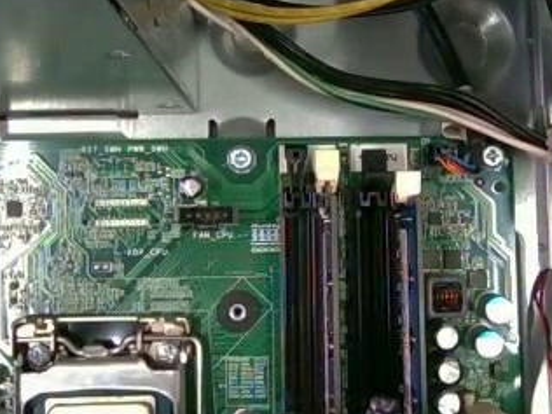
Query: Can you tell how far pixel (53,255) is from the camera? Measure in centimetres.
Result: It's 19.8 cm away.
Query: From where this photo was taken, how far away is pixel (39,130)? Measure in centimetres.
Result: Close to 20.2 cm.
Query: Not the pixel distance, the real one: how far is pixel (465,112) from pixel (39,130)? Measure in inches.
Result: Approximately 4.8 in.
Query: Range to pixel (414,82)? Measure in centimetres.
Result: Around 19.8 cm.
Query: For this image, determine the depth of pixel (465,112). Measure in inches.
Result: Close to 7.6 in.
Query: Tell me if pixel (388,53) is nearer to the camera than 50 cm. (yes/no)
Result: Yes
